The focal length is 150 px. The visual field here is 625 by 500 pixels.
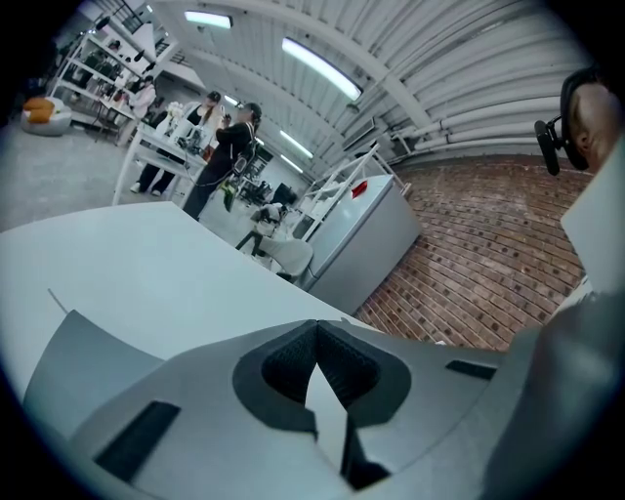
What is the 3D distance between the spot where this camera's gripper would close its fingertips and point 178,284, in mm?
268

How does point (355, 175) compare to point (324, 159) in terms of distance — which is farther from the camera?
point (324, 159)

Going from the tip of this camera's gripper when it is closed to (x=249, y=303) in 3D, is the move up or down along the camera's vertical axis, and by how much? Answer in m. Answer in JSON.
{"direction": "down", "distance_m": 0.071}

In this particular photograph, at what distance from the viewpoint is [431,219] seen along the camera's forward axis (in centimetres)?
112.3

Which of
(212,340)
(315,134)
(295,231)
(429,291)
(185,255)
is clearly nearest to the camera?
(212,340)

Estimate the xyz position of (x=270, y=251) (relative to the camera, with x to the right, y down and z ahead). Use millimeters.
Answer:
(-365, 38, 1211)

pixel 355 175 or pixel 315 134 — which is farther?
pixel 315 134

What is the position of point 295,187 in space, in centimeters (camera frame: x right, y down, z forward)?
(-64.9, -203.8, 478.8)

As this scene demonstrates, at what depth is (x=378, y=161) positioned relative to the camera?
142.6 cm

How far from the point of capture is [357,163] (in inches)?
62.48

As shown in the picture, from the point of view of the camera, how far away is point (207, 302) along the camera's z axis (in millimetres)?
223

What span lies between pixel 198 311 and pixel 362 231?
93.4 cm

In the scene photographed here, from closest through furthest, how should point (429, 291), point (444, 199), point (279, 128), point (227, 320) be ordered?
point (227, 320)
point (429, 291)
point (444, 199)
point (279, 128)

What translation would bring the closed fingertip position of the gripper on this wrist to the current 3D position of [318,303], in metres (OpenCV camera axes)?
(0.008, 0.153, 0.412)

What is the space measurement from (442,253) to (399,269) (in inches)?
14.39

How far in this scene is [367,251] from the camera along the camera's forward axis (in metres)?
1.008

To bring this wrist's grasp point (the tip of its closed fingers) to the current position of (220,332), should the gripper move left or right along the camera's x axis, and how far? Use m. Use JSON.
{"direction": "left", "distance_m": 0.158}

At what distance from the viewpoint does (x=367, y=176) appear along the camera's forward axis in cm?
157.9

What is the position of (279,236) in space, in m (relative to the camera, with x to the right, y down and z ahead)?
(-0.582, -0.171, 2.431)

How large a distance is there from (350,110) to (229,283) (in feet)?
8.008

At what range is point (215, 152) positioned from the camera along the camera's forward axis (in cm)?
115.7

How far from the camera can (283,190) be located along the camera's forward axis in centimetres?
462.2

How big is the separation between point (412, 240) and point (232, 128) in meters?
1.902

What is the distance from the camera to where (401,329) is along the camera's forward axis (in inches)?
33.30

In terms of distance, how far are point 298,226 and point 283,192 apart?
2891 mm

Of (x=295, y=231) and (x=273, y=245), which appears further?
(x=295, y=231)

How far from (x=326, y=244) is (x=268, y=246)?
49.1 centimetres
